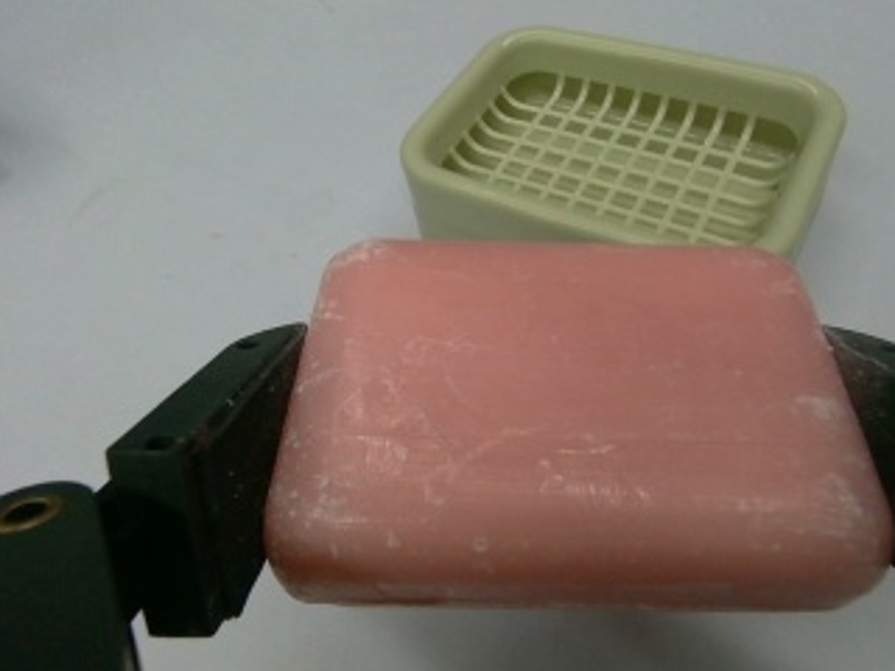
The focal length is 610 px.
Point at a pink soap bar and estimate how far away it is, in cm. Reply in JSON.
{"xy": [571, 440], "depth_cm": 7.4}
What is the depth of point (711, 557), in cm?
6.8
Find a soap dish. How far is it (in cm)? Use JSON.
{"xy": [594, 138], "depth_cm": 20.6}
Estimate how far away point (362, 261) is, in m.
0.095
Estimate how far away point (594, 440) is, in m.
0.074
